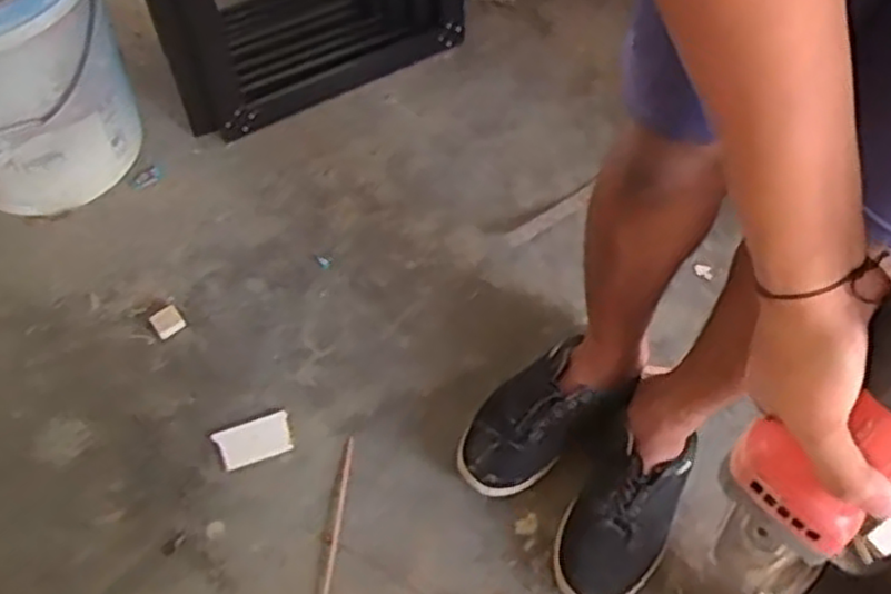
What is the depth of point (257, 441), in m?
0.958
